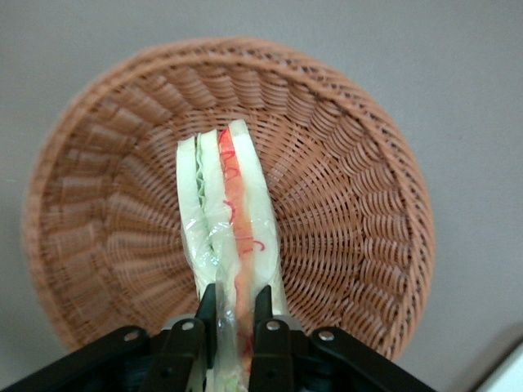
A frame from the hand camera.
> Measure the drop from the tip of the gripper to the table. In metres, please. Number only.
0.115
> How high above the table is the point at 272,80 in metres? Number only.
0.044
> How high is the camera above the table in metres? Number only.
0.266
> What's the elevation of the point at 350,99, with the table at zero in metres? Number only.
0.056
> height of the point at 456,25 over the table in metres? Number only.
0.000
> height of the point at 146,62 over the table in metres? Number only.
0.057
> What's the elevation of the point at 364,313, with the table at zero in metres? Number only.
0.036
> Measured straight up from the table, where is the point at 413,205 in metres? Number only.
0.058
